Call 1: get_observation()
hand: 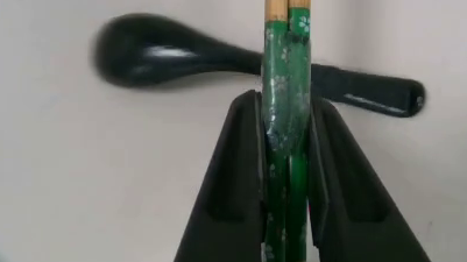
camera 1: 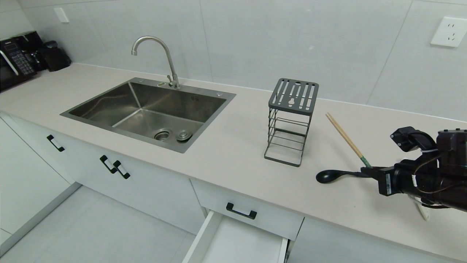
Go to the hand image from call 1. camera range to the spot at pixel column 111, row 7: 235 mm
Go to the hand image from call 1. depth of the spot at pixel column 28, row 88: 228 mm
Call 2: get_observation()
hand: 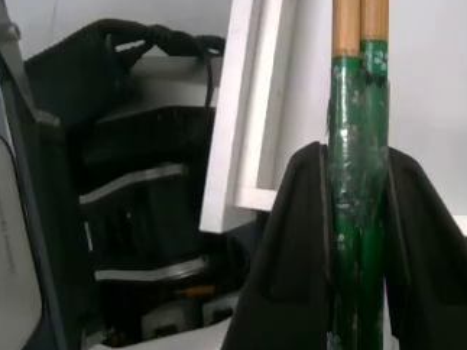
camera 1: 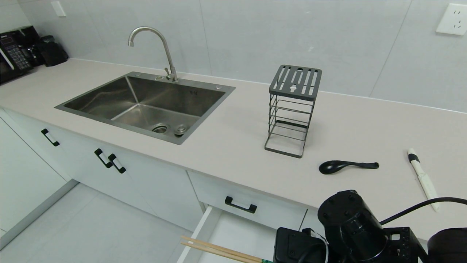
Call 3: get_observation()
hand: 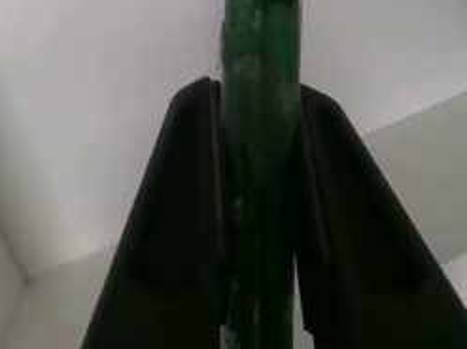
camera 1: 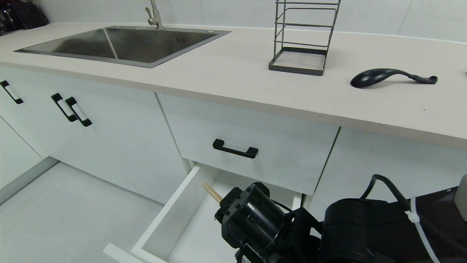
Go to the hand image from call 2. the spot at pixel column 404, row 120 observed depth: 510 mm
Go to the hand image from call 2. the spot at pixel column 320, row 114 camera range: 535 mm
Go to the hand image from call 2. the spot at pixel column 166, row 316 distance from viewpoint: 796 mm
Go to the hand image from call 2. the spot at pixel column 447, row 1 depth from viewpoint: 510 mm
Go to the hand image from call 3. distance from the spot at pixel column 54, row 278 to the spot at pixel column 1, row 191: 45 mm
